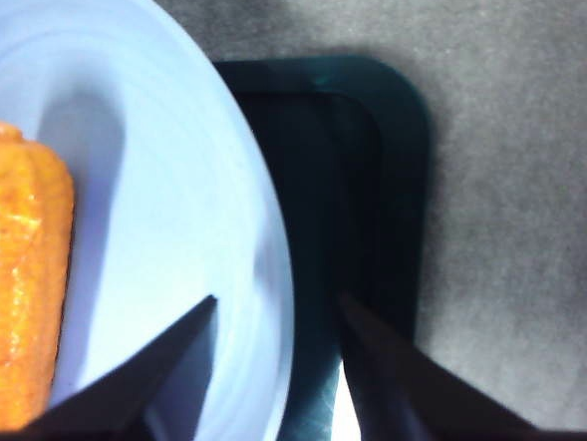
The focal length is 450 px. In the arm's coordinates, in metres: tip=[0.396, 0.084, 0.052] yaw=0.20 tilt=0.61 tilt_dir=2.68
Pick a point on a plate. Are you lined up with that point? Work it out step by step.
Plate: at (178, 192)
Spot straight below the gripper: (279, 308)
Error right in the image ≈ -0.044 m
Error up in the image ≈ 0.032 m
Image right, in the arm's axes = (cos(yaw), sin(yaw)) = (cos(0.20), sin(0.20)) = (0.980, 0.199)
Image up, in the arm's axes = (-sin(yaw), cos(yaw)) = (-0.199, 0.980)
Move = error right × image right + error up × image up = -0.044 × (0.980, 0.199) + 0.032 × (-0.199, 0.980) = (-0.049, 0.023) m
Target = tip + move = (0.396, 0.084) + (-0.049, 0.023) = (0.347, 0.107) m
Distance to move = √((-0.049)² + 0.023²) = 0.054 m
Lined up (within 0.02 m)? 0.054 ≥ 0.02, so no
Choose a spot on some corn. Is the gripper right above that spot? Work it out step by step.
Corn: at (4, 282)
Spot straight below the gripper: (279, 308)
Error right in the image ≈ -0.084 m
Error up in the image ≈ 0.003 m
Image right, in the arm's axes = (cos(yaw), sin(yaw)) = (cos(0.20), sin(0.20)) = (0.980, 0.199)
Image up, in the arm's axes = (-sin(yaw), cos(yaw)) = (-0.199, 0.980)
Move = error right × image right + error up × image up = -0.084 × (0.980, 0.199) + 0.003 × (-0.199, 0.980) = (-0.083, -0.014) m
Target = tip + move = (0.396, 0.084) + (-0.083, -0.014) = (0.313, 0.070) m
Distance to move = √((-0.083)² + (-0.014)²) = 0.084 m
Lined up (within 0.02 m)? 0.084 ≥ 0.02, so no
